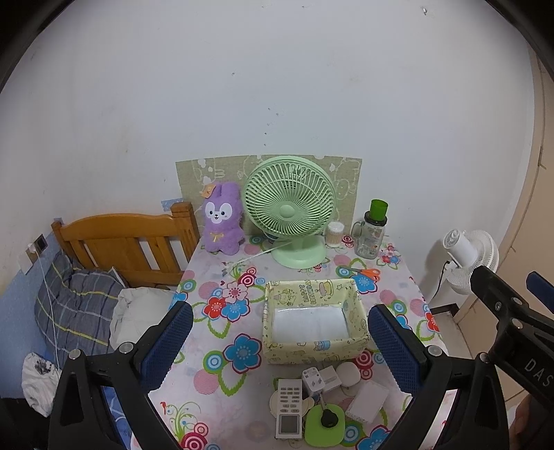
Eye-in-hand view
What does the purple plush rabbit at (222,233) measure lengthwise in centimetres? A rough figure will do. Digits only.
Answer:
22
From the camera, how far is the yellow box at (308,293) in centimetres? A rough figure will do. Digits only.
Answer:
46
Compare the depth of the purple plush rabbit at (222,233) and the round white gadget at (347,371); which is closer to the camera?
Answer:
round white gadget
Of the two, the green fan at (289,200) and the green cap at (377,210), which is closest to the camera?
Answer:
green fan
